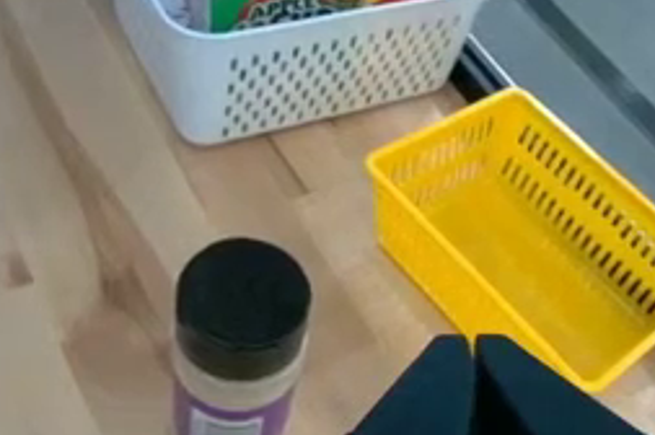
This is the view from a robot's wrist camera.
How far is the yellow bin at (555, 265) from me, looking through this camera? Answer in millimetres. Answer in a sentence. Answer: The yellow bin at (555, 265) has a depth from the camera of 455 mm.
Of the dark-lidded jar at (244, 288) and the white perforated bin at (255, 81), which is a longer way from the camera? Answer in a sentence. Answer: Comparing the white perforated bin at (255, 81) and the dark-lidded jar at (244, 288), the more distant object is the white perforated bin.
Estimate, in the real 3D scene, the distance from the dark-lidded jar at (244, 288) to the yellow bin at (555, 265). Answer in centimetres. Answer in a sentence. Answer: The estimated distance from the yellow bin at (555, 265) to the dark-lidded jar at (244, 288) is 22.0 cm.
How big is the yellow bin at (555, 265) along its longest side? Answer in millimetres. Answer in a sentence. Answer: At full length, the yellow bin at (555, 265) measures close to 161 mm.
